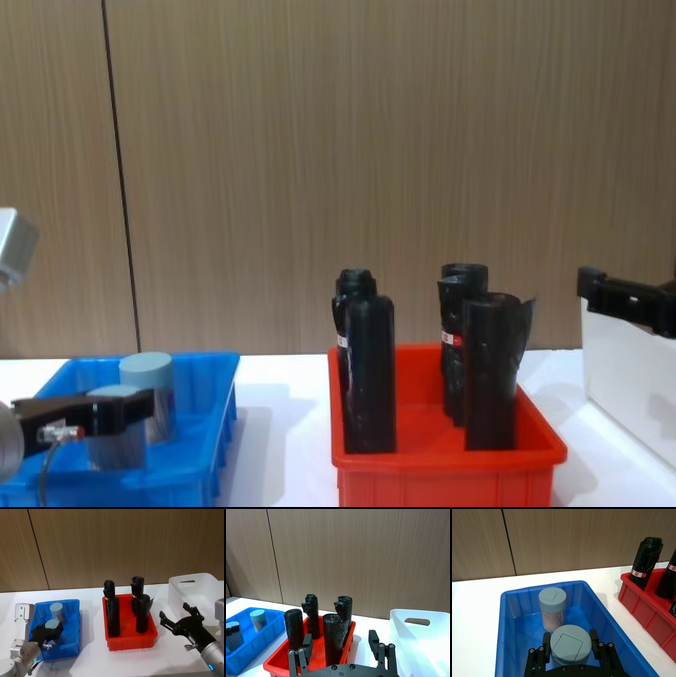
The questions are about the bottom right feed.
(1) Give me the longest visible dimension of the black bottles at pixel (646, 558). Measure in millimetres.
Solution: about 103 millimetres
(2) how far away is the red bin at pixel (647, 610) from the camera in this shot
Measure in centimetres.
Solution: about 28 centimetres
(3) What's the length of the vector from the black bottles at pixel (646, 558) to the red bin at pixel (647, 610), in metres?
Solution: about 0.11 metres
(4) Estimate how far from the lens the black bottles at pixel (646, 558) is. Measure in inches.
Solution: about 11 inches
